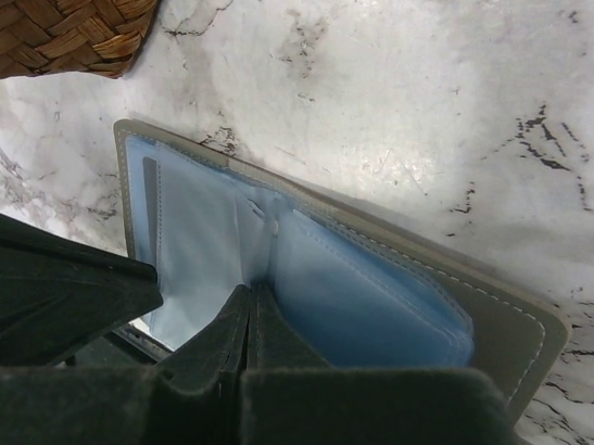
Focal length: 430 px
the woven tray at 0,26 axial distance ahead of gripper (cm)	2.7
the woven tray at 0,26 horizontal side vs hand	left
